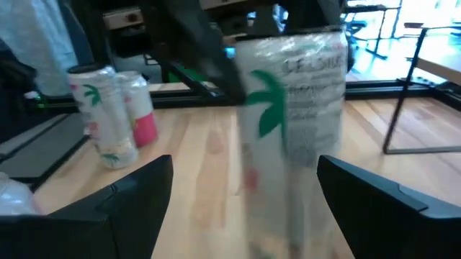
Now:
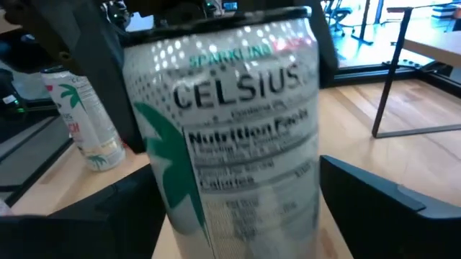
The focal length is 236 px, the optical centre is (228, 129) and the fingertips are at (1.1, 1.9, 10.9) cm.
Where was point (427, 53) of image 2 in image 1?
[441, 73]
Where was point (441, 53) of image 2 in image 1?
[455, 74]
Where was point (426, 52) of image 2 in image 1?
[440, 72]
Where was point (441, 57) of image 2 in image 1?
[453, 78]
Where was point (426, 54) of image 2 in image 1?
[441, 74]
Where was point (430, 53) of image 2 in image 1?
[444, 73]
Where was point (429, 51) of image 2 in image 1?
[444, 71]
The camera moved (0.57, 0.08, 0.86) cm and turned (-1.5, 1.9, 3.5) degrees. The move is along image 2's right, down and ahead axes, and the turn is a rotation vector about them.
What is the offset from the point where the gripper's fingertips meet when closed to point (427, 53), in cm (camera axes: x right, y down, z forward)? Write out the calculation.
Same point in image 1: (441, 73)
Lens distortion: small
With the camera's turn undone = (441, 73) rotated by (1.5, -1.9, -3.5) degrees = (425, 56)
Shift in y = 56 − 53 = 3 px, too small to triangulate
Depth by eye ≈ 24.5 cm
Right of the camera ≈ 20.9 cm
Down from the camera ≈ -8.0 cm
From the fingertips = (right, down, depth) − fingertips = (20.9, -8.0, 24.5) − (1.1, 1.9, 10.9) = (19.8, -9.9, 13.6) cm
Would closing now pinch that exact spot? no
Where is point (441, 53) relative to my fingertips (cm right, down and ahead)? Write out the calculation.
Same point in image 1: (455, 74)
Lens distortion: small
With the camera's turn undone = (455, 74) rotated by (1.5, -1.9, -3.5) degrees = (438, 56)
Shift in x = 438 − 441 = -3 px, too small to triangulate
Depth by eye ≈ 23.0 cm
Right of the camera ≈ 21.0 cm
Down from the camera ≈ -7.5 cm
From the fingertips = (right, down, depth) − fingertips = (21.0, -7.5, 23.0) − (1.1, 1.9, 10.9) = (19.9, -9.4, 12.1) cm
Would closing now pinch that exact spot? no
